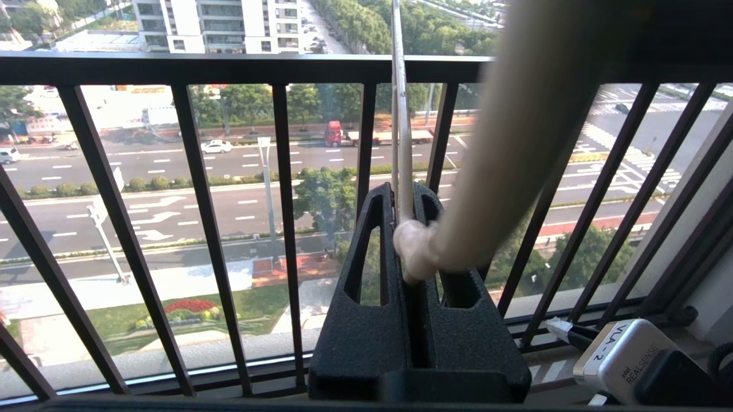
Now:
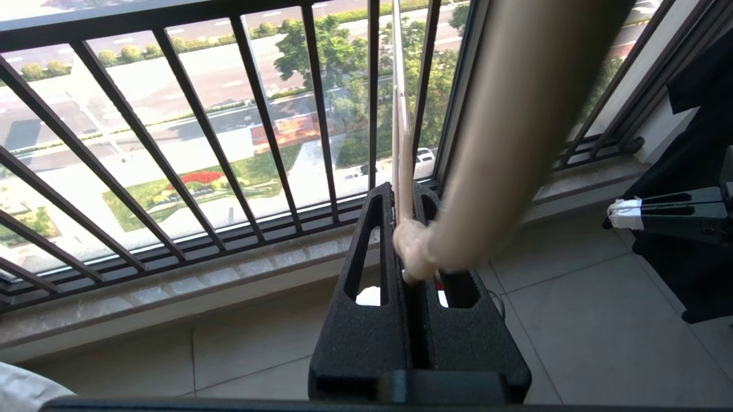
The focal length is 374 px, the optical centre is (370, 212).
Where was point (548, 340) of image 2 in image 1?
out of view
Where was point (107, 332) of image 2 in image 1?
out of view
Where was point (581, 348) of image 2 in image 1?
out of view
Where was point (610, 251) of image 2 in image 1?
out of view
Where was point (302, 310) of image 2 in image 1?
out of view
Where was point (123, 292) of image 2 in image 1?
out of view
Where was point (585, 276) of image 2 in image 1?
out of view
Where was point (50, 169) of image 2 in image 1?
out of view
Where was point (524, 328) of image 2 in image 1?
out of view
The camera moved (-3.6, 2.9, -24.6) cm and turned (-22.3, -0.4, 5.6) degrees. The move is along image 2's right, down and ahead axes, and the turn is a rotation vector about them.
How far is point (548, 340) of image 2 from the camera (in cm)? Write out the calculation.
Match in image 1: out of view, so can't triangulate
Depth by eye ≈ 118.3 cm
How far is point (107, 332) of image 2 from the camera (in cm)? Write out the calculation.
Match in image 1: out of view, so can't triangulate
Depth by eye ≈ 108.6 cm
